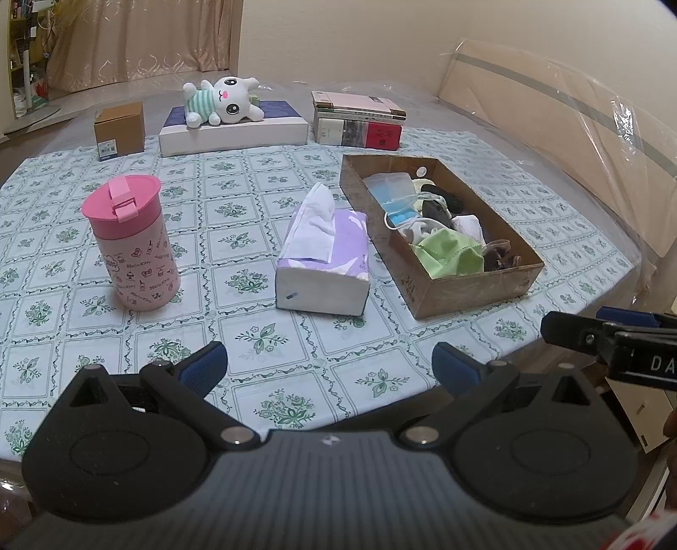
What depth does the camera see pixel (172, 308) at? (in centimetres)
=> 33.9 centimetres
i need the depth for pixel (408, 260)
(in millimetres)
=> 371 millimetres
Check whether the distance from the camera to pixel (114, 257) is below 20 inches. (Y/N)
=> Y
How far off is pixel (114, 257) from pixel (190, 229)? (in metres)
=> 0.181 metres
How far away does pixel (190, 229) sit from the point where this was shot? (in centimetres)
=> 44.8 centimetres
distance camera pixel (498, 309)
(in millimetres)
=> 397 millimetres
